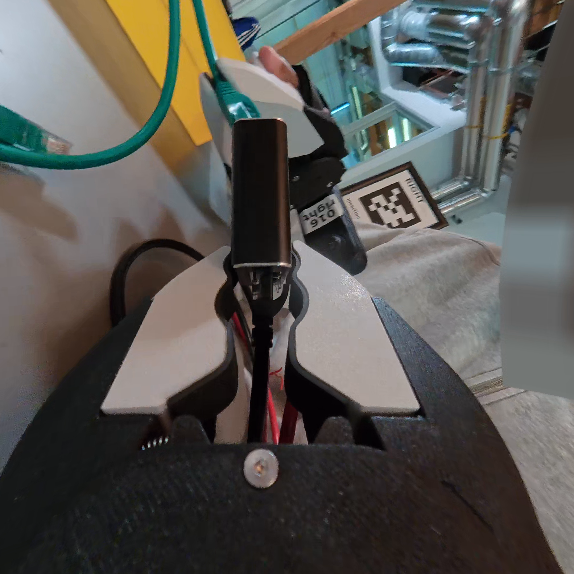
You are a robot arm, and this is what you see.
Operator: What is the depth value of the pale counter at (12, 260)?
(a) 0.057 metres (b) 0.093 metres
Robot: b
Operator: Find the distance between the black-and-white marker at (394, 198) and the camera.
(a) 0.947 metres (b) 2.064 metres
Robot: a
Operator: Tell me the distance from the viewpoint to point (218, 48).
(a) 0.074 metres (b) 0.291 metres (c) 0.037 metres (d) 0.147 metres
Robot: b
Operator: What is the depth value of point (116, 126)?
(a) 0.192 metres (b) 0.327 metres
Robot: a
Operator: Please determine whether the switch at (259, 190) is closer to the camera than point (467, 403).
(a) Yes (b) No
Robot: b
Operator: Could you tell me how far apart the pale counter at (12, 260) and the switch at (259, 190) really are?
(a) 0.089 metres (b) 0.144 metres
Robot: a
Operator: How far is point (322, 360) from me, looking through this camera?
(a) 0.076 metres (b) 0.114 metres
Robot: a
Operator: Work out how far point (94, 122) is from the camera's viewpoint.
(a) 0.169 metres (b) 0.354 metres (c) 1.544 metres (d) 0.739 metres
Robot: a
